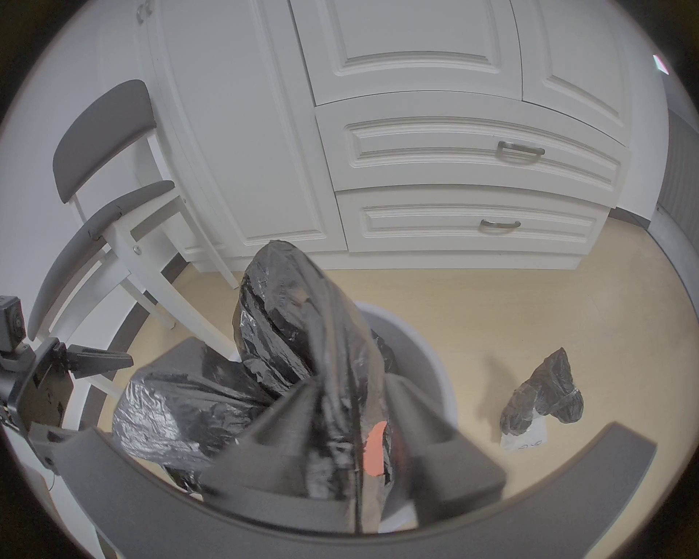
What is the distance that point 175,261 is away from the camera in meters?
0.80

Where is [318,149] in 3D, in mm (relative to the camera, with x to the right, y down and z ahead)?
(-63, -273, 341)

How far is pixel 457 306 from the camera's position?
17.24 inches

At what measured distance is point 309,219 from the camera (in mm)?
478

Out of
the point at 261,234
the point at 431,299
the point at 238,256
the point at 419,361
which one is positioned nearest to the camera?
the point at 419,361

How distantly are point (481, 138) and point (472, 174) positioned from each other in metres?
0.08

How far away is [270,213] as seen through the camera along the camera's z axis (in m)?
0.48

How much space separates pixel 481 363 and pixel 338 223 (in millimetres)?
468

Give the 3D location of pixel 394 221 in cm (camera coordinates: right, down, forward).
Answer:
(11.1, -14.3, 44.0)

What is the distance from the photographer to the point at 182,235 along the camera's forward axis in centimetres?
60.6

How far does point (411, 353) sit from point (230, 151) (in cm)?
55.0

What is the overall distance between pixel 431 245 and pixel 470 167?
214 millimetres

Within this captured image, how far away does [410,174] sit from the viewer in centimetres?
34.3

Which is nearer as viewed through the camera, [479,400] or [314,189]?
[479,400]

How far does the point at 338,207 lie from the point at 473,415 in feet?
1.75

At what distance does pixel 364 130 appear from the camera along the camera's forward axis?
0.30 meters

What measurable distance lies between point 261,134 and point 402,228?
39.8 centimetres

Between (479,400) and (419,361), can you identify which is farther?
(479,400)

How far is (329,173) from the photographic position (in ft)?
1.24

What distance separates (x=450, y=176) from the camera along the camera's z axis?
326mm

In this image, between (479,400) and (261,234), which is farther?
(261,234)

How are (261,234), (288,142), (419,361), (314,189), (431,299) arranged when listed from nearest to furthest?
(419,361) < (288,142) < (314,189) < (431,299) < (261,234)

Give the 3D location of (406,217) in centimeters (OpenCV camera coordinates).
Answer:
(13.6, -15.0, 42.5)
